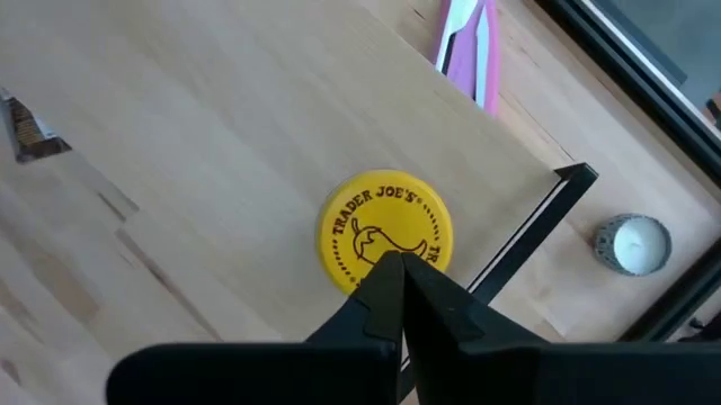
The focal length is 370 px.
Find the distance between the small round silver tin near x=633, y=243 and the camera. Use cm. 35.4cm.
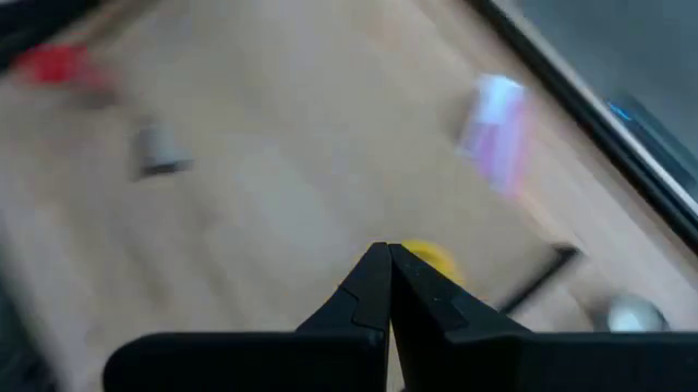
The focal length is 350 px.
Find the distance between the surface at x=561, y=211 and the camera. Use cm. 42.6cm.
